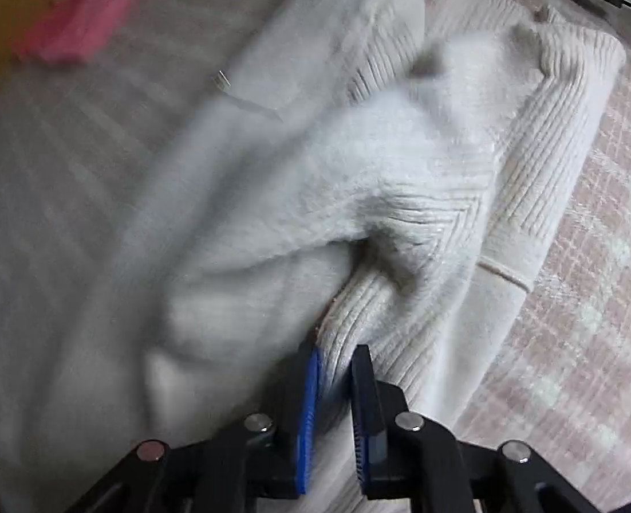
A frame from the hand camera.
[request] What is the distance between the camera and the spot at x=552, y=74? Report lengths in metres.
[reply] 0.127 m
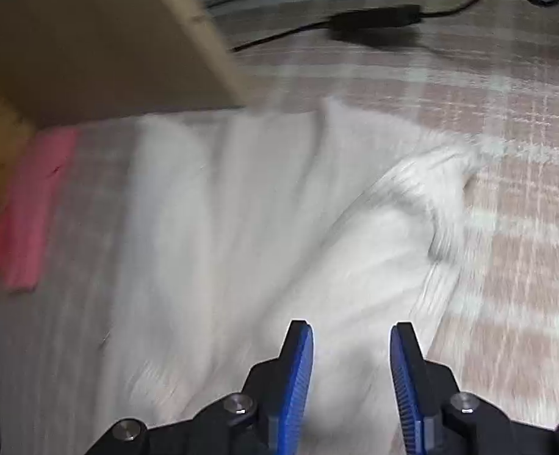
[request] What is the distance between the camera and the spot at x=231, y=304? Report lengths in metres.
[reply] 0.192 m
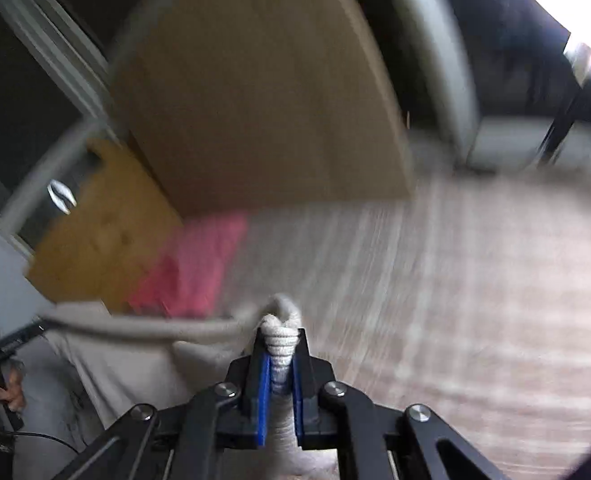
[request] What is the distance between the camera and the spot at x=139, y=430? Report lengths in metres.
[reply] 0.050 m
